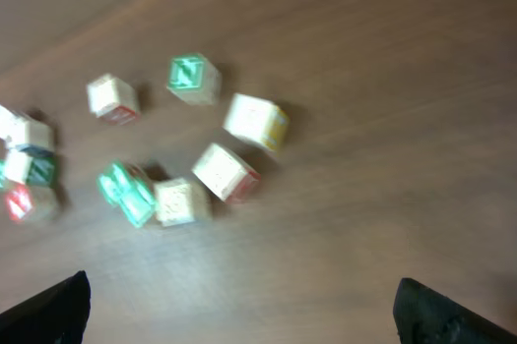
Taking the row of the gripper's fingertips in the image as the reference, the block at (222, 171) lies above it.
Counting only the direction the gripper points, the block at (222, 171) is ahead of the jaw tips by 14 cm.
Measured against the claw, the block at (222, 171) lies left.
